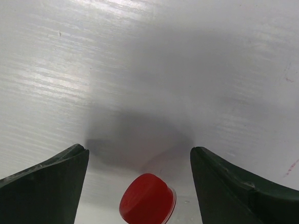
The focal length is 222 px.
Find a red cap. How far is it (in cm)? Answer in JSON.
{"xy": [147, 202], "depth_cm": 13.5}
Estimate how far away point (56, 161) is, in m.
0.108
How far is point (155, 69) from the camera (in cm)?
13.7
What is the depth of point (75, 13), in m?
0.126
